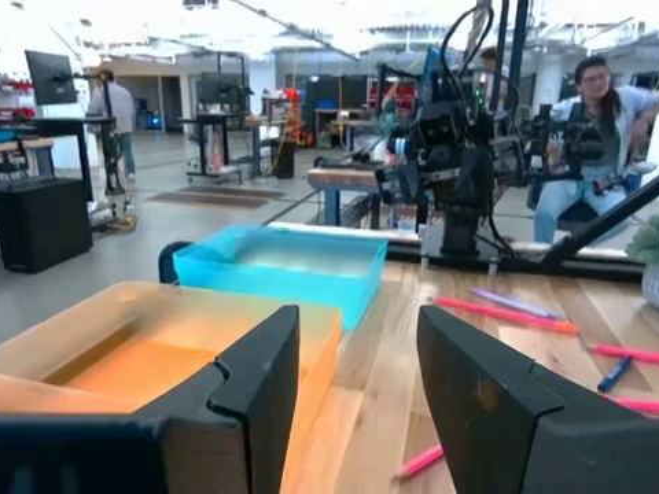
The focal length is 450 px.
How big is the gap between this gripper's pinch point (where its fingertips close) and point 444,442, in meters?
0.031

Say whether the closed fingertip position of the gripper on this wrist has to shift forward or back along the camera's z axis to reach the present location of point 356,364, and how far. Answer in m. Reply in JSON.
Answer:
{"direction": "forward", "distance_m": 0.354}

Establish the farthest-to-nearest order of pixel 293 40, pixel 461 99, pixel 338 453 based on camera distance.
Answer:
1. pixel 293 40
2. pixel 461 99
3. pixel 338 453

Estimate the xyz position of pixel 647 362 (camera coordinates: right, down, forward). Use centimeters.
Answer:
(33.6, 12.3, 46.7)

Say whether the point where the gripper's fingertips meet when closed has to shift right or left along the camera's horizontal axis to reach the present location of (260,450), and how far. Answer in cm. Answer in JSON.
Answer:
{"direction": "left", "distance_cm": 1.9}

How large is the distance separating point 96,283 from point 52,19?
3.080 metres

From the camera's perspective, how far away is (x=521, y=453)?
0.063 meters

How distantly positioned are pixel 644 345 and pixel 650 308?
0.127 m

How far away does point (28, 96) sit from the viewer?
12.099 feet

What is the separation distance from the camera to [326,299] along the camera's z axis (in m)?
0.516

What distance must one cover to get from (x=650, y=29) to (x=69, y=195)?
4.890 meters

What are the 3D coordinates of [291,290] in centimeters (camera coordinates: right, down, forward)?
(-4.5, 5.1, 52.8)

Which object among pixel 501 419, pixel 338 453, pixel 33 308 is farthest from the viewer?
pixel 33 308

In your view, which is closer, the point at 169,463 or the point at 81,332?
the point at 169,463

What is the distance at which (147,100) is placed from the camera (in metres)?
4.943

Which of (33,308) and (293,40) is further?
(293,40)

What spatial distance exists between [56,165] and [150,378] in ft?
12.441

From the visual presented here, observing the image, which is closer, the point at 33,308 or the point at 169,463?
the point at 169,463

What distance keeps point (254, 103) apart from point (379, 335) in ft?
15.368

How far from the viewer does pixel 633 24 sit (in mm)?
3891

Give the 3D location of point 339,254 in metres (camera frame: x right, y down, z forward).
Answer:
(0.016, 0.012, 0.719)

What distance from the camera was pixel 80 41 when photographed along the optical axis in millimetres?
4524

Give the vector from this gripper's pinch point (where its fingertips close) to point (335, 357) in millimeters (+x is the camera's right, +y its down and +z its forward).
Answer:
(-3, 95, 352)

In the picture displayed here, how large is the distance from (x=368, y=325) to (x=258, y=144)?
4532mm

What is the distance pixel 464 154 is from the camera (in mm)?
562

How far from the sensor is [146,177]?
5.007m

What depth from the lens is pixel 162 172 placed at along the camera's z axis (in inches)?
199.25
